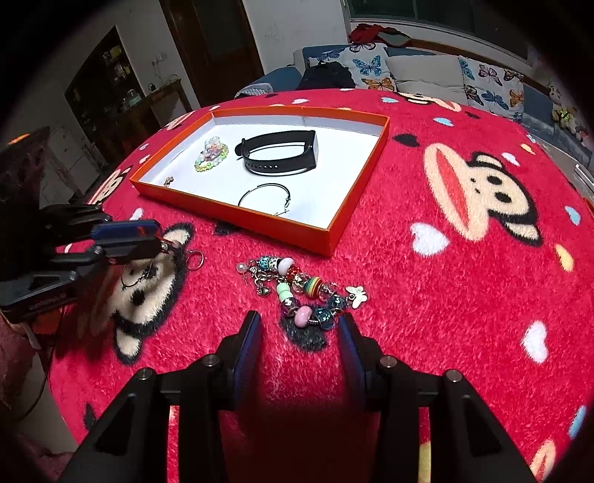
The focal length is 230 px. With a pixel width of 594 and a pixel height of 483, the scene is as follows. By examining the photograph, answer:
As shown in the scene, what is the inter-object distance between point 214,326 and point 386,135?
24.4 cm

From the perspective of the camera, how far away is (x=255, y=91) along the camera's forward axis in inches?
41.76

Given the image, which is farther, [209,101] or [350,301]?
[209,101]

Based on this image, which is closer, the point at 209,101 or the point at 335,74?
the point at 335,74

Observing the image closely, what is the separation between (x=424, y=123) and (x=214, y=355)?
1.138 ft

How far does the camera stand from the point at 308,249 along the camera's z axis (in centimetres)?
15.9

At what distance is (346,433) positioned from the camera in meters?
0.089

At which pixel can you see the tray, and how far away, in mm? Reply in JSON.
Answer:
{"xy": [237, 213], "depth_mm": 164}

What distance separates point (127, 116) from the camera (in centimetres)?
136.9

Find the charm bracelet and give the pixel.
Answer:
(304,293)

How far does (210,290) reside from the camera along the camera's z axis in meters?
0.154

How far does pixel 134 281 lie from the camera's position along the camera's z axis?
0.575 feet

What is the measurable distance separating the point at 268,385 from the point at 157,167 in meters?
0.330

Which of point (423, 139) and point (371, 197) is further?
point (423, 139)

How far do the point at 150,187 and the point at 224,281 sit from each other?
0.168 metres

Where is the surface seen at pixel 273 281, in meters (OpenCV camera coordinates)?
(-0.017, 0.016, 0.154)

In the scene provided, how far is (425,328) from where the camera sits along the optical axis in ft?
0.374

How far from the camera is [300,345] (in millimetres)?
123

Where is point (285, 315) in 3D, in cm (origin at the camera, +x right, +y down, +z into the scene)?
(-0.8, 3.5, 13.6)
